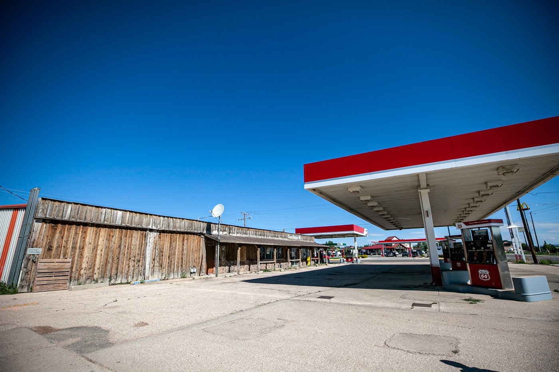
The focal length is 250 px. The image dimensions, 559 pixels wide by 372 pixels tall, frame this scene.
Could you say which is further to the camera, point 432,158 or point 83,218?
point 83,218

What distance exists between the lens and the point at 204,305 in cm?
835

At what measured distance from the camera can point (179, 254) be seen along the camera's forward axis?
18688mm

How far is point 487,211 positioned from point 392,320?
23887 millimetres

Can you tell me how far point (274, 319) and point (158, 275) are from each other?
13.6 m

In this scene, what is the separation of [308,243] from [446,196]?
73.4 ft

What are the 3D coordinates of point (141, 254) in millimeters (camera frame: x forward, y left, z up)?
(16109, 8857, -4422)

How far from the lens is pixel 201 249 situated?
2067cm

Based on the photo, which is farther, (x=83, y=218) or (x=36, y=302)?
(x=83, y=218)

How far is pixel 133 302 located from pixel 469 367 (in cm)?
965

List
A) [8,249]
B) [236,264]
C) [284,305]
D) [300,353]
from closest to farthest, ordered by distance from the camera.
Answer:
[300,353] < [284,305] < [8,249] < [236,264]

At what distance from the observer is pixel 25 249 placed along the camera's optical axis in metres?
11.5

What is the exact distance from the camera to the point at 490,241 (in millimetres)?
9328

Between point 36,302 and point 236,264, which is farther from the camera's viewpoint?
point 236,264

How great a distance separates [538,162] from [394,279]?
9188 mm

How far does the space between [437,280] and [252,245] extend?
16734 millimetres

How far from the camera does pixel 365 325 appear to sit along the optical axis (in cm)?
562

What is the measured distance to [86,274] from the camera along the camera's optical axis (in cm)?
1324

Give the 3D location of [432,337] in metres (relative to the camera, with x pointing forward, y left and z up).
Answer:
(4.74, -2.88, -2.85)

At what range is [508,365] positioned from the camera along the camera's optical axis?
11.4 ft

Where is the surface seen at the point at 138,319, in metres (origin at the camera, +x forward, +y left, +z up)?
(6.43, 3.59, -3.42)

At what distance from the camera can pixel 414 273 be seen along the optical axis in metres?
18.5

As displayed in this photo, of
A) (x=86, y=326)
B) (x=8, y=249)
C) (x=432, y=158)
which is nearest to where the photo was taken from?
(x=86, y=326)
